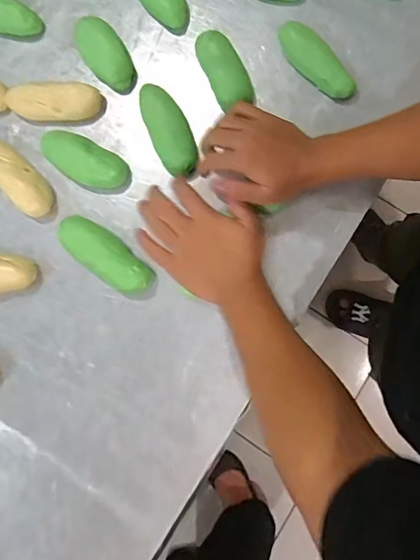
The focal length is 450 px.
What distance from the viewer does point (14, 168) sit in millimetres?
557

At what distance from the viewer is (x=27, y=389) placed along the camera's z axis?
56.6 cm

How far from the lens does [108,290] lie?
1.795 feet

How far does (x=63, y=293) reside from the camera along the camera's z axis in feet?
1.842

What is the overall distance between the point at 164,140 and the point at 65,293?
8.04 inches

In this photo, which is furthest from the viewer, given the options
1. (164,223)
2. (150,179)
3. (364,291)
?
(364,291)

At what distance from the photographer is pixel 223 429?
1.712ft

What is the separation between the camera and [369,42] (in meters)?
0.483

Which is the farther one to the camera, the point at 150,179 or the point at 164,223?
the point at 150,179

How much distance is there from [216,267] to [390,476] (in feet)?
0.785

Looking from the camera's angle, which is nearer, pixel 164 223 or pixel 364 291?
pixel 164 223

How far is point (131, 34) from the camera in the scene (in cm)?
55.4

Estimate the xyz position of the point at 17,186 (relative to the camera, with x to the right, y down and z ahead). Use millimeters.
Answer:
(-209, -116, 555)

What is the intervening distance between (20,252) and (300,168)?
1.108 feet

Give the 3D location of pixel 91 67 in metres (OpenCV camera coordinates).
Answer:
(-0.140, -0.267, 0.555)

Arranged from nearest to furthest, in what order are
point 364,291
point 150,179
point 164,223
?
point 164,223 → point 150,179 → point 364,291

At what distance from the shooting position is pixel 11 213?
58.0 centimetres

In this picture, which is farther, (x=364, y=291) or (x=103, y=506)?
(x=364, y=291)

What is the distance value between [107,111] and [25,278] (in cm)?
21.3

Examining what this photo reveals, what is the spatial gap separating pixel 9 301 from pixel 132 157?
20.8 centimetres

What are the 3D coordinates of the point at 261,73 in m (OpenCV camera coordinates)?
(0.064, -0.256, 0.512)

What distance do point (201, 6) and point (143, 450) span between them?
52.2cm

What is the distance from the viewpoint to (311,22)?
0.498 m
